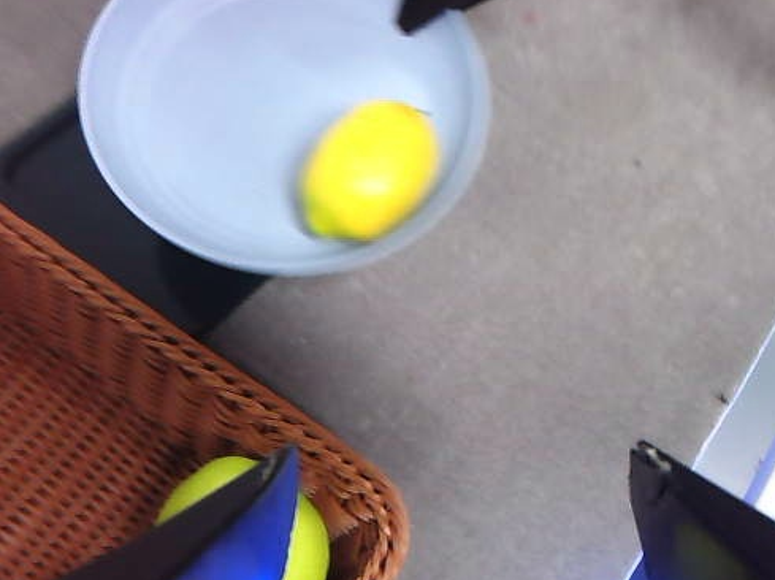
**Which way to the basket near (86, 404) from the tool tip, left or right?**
left

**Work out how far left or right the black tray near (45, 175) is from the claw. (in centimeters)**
24.3 cm to the left

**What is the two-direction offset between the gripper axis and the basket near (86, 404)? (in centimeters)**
19.2 cm to the left / 9.5 cm down

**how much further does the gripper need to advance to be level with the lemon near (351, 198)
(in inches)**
10.5 in

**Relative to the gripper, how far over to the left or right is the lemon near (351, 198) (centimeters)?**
6.2 cm to the left

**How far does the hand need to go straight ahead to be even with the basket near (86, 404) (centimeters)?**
21.3 cm

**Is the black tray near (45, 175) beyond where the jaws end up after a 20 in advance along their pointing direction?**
no

